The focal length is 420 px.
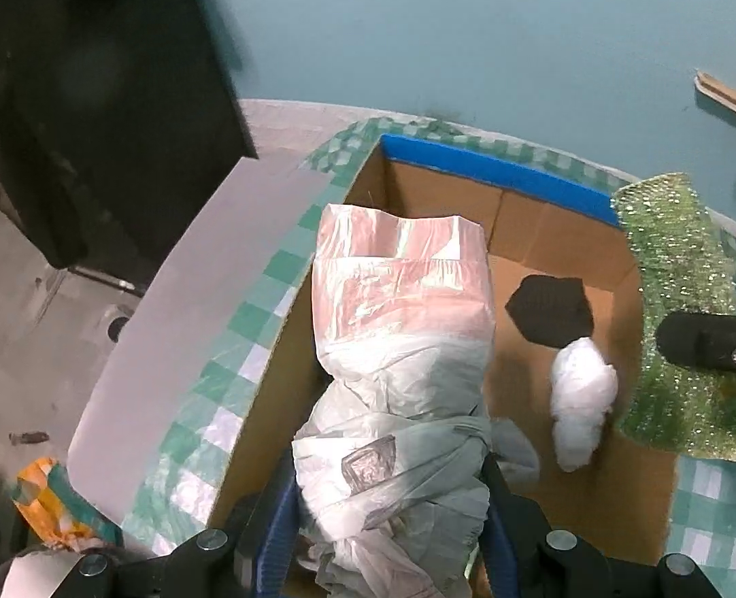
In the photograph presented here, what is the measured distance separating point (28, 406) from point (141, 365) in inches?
50.61

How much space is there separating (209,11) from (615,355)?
1.02 m

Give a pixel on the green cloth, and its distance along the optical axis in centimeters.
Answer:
(682,262), 11.2 centimeters

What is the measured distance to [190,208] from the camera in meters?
0.95

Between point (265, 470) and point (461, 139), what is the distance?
0.83 meters

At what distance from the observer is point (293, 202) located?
1.352ft

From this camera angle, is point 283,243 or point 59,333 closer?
point 283,243

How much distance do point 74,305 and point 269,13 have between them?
1.17m

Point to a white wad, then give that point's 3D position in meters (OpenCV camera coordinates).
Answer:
(581, 400), at (0.148, 0.067, 0.257)

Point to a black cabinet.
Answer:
[67,63]

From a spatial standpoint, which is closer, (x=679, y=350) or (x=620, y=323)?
(x=679, y=350)

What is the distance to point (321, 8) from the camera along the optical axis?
2.305 feet

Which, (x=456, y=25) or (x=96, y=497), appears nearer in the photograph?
(x=96, y=497)

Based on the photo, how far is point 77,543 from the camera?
2.333 ft

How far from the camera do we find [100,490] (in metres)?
0.28

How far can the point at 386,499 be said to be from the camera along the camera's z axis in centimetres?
8.4

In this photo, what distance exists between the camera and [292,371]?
0.24m

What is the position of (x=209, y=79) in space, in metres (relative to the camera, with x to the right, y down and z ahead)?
(-0.377, -0.534, 0.847)

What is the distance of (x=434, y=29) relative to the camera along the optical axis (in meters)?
0.68

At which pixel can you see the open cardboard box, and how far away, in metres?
(577, 233), 0.296 metres

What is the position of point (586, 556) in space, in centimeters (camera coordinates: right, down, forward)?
(4.3, 4.9, 6.1)
